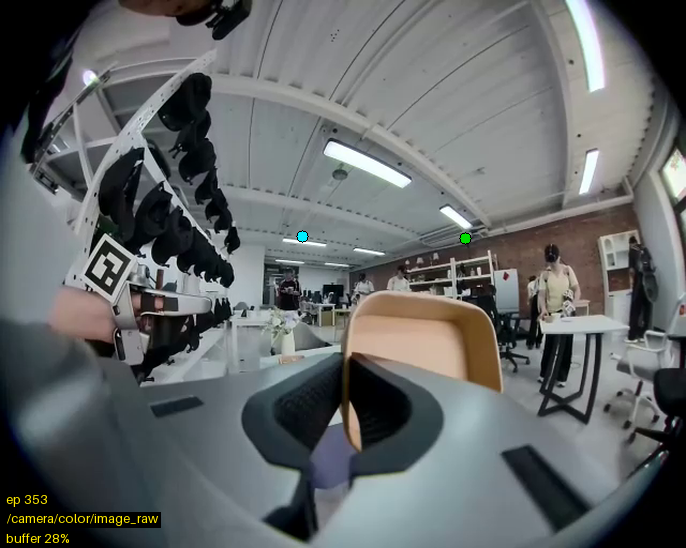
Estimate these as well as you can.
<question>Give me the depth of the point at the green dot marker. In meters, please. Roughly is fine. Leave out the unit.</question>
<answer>3.5</answer>
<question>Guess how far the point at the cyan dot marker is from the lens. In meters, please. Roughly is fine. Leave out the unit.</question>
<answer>4.7</answer>
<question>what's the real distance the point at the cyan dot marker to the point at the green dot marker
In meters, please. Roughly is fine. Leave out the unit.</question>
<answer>4.5</answer>
